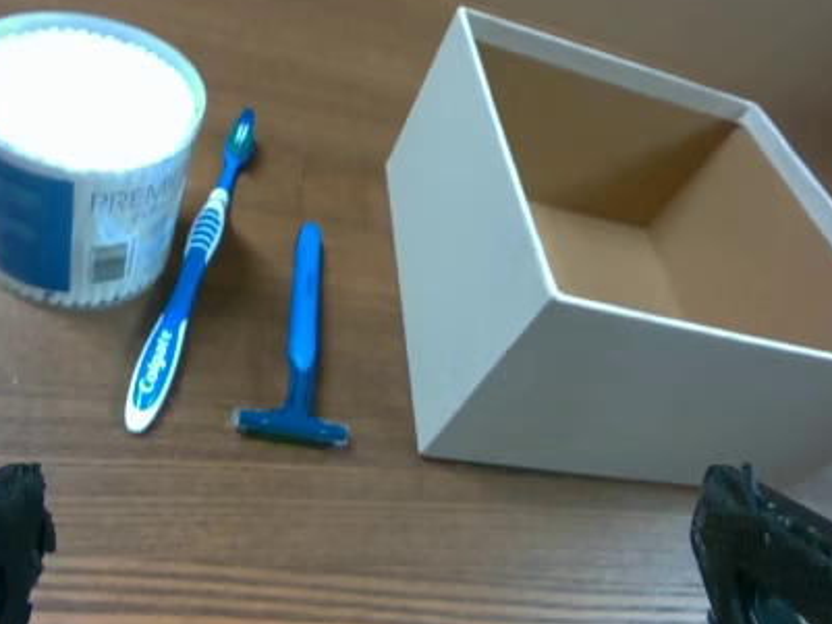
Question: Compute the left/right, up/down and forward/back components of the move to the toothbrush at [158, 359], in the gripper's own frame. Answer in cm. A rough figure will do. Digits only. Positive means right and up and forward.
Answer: (-8, -7, 13)

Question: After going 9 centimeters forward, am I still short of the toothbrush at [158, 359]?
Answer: yes

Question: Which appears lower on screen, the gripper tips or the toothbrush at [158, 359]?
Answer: the gripper tips

